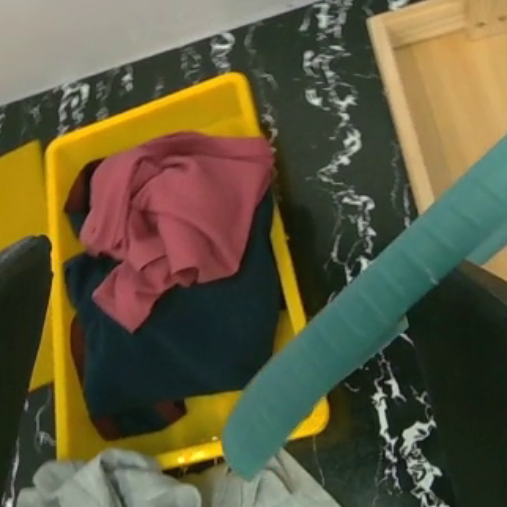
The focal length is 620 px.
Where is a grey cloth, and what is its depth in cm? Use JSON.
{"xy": [115, 495], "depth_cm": 48.1}
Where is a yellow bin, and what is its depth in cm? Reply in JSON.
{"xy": [216, 107], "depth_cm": 69.9}
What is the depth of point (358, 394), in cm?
54.4
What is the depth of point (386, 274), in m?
0.121
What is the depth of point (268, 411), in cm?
13.2
